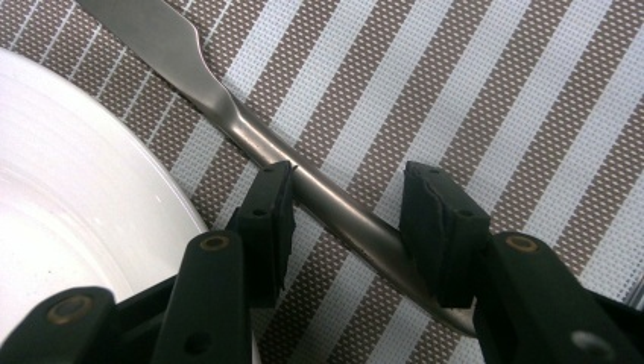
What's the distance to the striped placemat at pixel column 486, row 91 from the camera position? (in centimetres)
It's roughly 10.8 centimetres from the lens.
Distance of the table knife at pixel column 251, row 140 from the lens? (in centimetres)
11.0 centimetres.
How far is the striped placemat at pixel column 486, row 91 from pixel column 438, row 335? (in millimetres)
It comes to 82 millimetres.
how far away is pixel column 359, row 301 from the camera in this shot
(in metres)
I'd say 0.110 metres.
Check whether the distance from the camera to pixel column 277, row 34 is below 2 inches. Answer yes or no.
no
